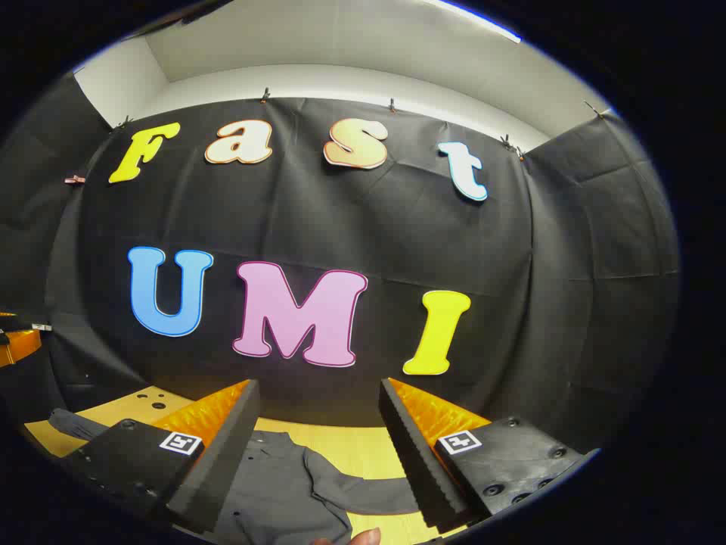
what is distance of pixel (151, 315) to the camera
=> 50.8 centimeters.
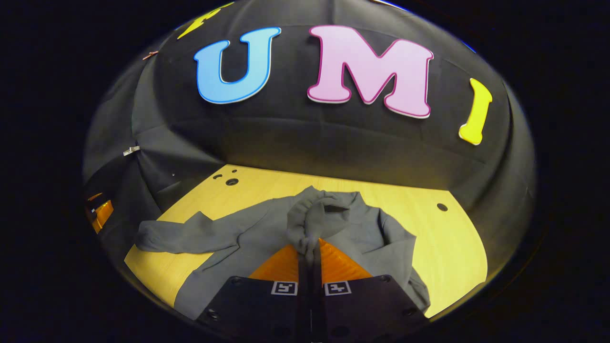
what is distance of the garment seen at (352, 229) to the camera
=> 34.9 centimeters.
